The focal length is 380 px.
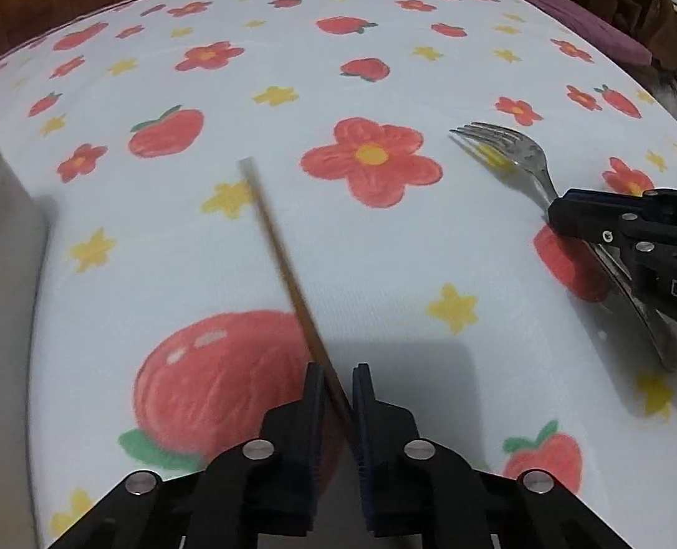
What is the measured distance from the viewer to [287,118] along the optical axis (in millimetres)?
211

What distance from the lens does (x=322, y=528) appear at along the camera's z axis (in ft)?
0.338

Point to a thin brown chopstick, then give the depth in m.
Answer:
(280, 256), 0.159 m

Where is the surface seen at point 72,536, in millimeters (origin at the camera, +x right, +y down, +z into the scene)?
(-49, 48, 45)

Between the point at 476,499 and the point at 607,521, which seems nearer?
the point at 476,499

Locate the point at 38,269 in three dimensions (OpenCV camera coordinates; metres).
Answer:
(-0.151, -0.003, 0.150)

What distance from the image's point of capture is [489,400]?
0.417 feet

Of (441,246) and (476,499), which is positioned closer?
(476,499)

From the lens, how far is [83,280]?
0.150m

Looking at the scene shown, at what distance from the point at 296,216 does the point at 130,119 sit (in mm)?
153

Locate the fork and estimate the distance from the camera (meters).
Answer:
(510, 156), 0.176 meters

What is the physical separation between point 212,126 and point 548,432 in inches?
9.10

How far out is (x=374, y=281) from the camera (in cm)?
15.3

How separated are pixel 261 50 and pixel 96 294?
22.7 cm

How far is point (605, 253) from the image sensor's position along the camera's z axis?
0.136 metres

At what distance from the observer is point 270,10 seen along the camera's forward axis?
12.79 inches

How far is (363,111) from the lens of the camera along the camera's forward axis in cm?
21.7

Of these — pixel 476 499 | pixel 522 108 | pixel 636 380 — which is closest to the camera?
pixel 476 499

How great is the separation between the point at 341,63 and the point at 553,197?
0.178 metres
